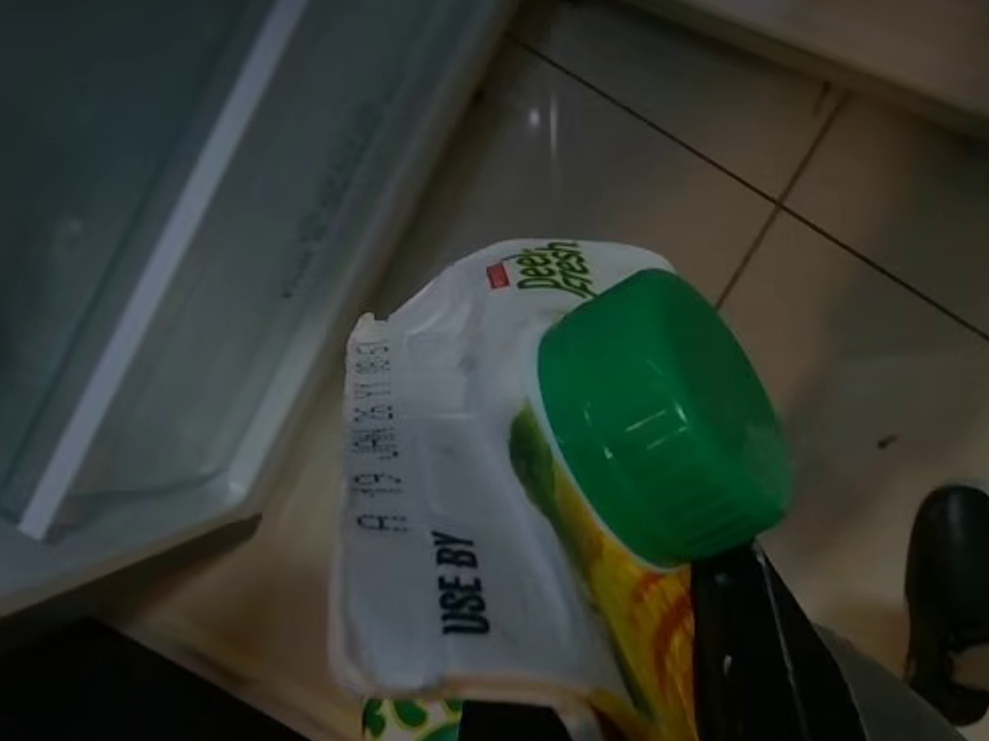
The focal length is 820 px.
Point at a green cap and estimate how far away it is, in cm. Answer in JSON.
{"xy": [659, 419], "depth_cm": 6.9}
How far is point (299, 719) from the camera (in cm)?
69.8
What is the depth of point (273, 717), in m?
0.695
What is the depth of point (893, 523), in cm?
68.9
